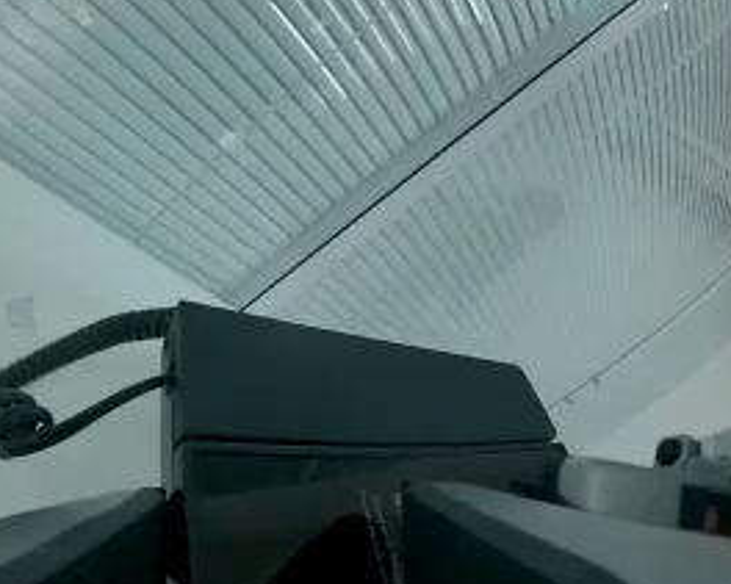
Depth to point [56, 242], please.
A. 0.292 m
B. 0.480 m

A. 0.292 m

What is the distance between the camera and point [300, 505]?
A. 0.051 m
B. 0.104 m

B. 0.104 m

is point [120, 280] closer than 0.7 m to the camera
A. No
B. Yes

B. Yes

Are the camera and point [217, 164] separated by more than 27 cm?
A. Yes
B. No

A. Yes

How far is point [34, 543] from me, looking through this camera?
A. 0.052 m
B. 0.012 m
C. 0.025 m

A. 0.052 m

